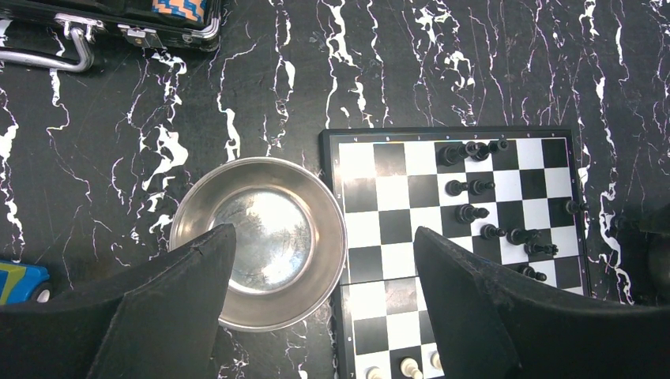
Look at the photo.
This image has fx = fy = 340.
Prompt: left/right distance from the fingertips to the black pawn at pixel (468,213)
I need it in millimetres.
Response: Maybe 135 millimetres to the right.

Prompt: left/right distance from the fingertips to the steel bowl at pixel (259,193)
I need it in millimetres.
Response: Maybe 60 millimetres to the left.

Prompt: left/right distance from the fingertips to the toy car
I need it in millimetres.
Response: Maybe 222 millimetres to the left.

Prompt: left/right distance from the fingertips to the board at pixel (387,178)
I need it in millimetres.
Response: Maybe 57 millimetres to the right.

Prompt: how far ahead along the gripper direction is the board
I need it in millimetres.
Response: About 135 millimetres along the axis.

